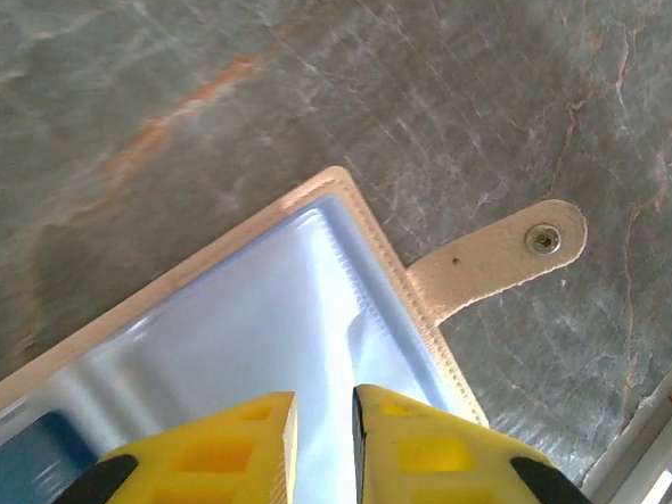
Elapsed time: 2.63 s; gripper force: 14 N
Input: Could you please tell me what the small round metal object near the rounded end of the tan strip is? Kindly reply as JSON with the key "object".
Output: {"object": "snap fastener"}
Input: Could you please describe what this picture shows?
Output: A tan, stitched holder with a clear plastic sleeve and a snap-fastener strap lies on a dark grey, veined stone-like surface, with two yellow gripper fingers at the bottom edge.
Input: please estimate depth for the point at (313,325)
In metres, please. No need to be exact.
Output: 0.12
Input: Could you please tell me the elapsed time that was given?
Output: 2.63 s
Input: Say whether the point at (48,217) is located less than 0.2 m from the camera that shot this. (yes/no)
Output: Yes
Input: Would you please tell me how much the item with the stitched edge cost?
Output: The photo can't show its price.
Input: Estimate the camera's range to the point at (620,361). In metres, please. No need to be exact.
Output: 0.21
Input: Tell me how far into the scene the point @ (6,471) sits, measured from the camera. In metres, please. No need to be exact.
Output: 0.08
